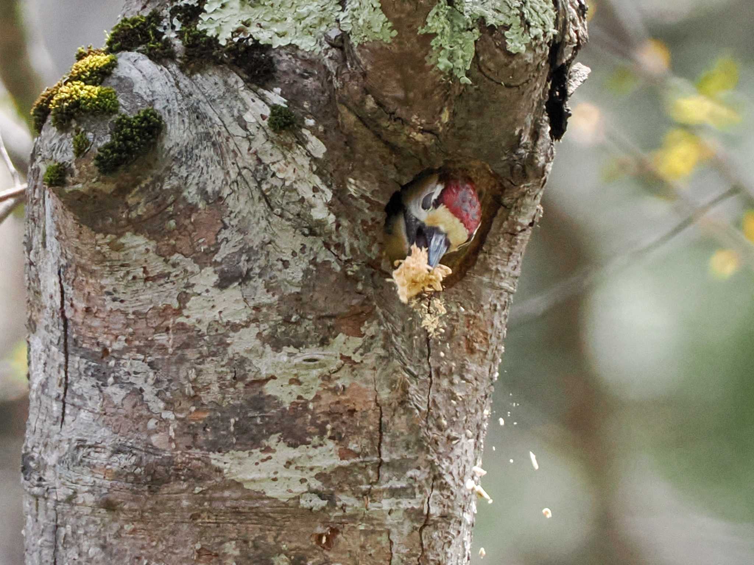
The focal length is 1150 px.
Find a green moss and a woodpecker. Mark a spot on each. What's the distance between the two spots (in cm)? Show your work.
Green moss: at (77, 90), depth ≈ 45.7 cm
Woodpecker: at (432, 215), depth ≈ 53.5 cm
Offset across the image ≈ 15.1 cm
Depth offset = 53.5 - 45.7 = 7.8 cm
Distance = sqrt(offset across the image^2 + depth offset^2) = sqrt(15.1^2 + 7.8^2) = 17.0 cm
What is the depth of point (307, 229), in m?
0.48
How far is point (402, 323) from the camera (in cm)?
48.8
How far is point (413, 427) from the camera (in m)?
0.48
